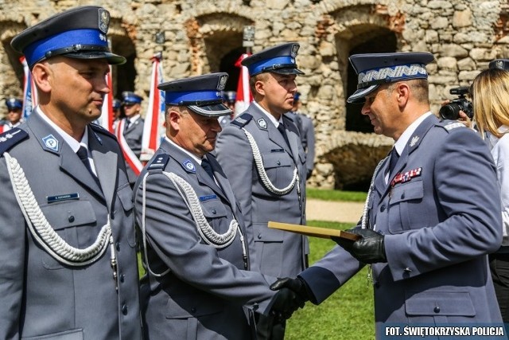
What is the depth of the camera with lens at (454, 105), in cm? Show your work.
Edge pixels: (439, 110), (473, 110)
Physical span ≈ 22.6 cm
Apparent span = 473 − 439 = 34 px
Focal length ≈ 670 px
Distance = focal length × physical span / apparent span = 670 × 22.6 / 34 = 445.4 cm
